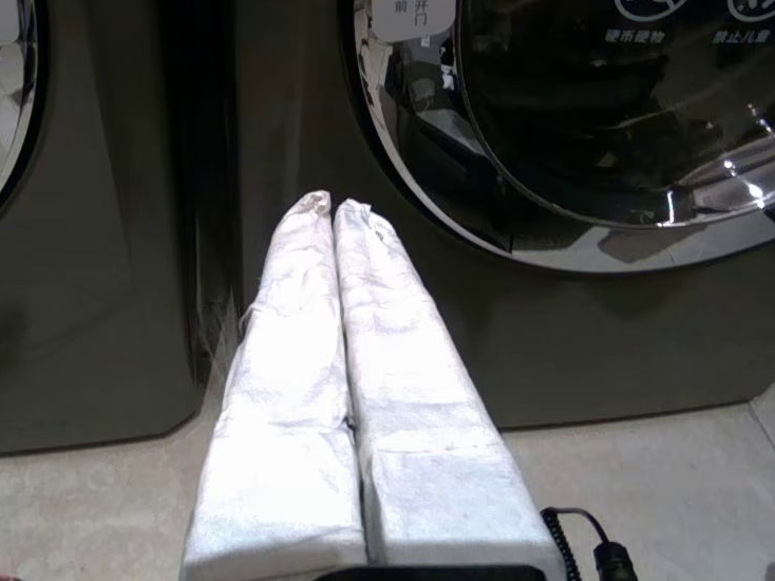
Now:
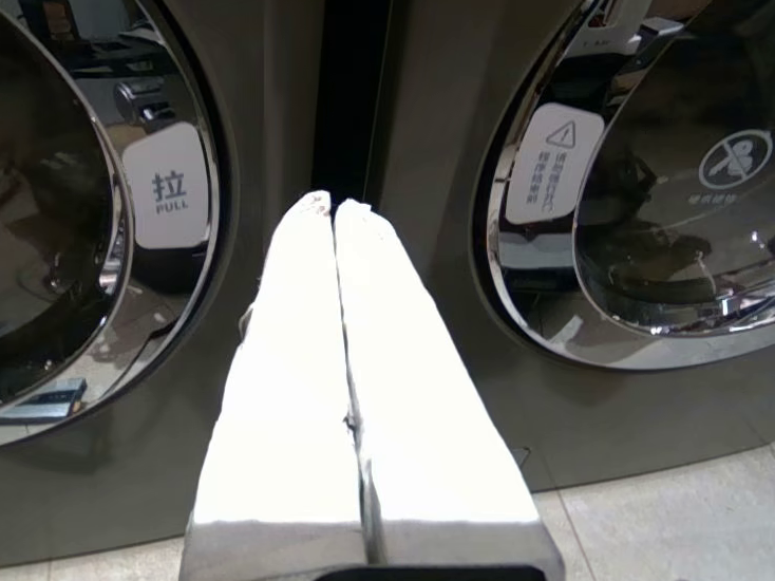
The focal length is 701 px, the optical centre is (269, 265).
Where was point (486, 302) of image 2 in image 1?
[373, 158]
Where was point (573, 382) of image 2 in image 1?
[491, 282]
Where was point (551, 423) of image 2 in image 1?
[478, 339]
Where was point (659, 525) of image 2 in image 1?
[610, 477]
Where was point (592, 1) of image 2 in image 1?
out of view
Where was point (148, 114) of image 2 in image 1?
out of view
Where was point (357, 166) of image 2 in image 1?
out of view
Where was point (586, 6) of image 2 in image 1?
out of view
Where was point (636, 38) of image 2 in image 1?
out of view
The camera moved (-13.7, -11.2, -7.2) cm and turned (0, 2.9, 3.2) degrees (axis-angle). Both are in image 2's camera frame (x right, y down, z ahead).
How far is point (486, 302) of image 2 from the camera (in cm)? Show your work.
Match in image 1: (373, 158)
Lens distortion: small
Without the rotation = (373, 158) rotated by (0, -2.9, -3.2) degrees = (331, 154)
Disparity in x = 331 - 486 = -155 px
Pixels from centre = 331 - 269 = 62 px
Depth = (focal length * move right - pixels from centre * move ahead) / disparity = (701 * (-13.7) - 62 * (-7.2)) / (-155) = (-9603.7 - (-446.4)) / (-155) = -9157.3 / (-155) = 59.1 cm
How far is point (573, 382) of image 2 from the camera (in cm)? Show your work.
Match in image 1: (491, 282)
Lens distortion: small
Without the rotation = (491, 282) rotated by (0, -2.9, -3.2) degrees = (453, 270)
Disparity in x = 453 - 573 = -120 px
Pixels from centre = 453 - 269 = 184 px
Depth = (focal length * move right - pixels from centre * move ahead) / disparity = (701 * (-13.7) - 184 * (-7.2)) / (-120) = (-9603.7 - (-1324.8)) / (-120) = -8278.9 / (-120) = 69.0 cm
